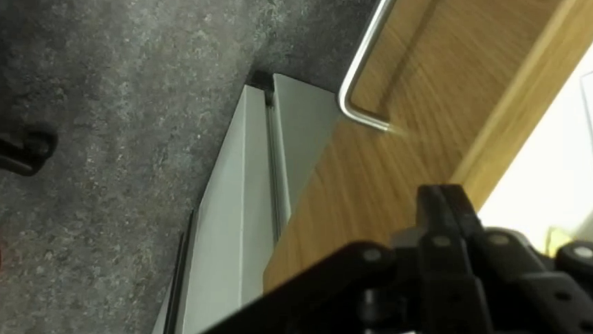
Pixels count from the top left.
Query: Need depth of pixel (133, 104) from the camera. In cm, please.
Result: I'd say 106.8 cm.
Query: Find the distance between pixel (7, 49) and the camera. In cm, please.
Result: The camera is 100.8 cm from pixel (7, 49).
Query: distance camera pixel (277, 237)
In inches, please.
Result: Pixel (277, 237) sits about 22.7 in away.
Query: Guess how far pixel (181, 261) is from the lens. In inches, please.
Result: Roughly 37.7 in from the viewpoint.
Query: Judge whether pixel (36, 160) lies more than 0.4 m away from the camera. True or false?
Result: true
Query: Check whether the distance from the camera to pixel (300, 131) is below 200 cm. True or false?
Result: true
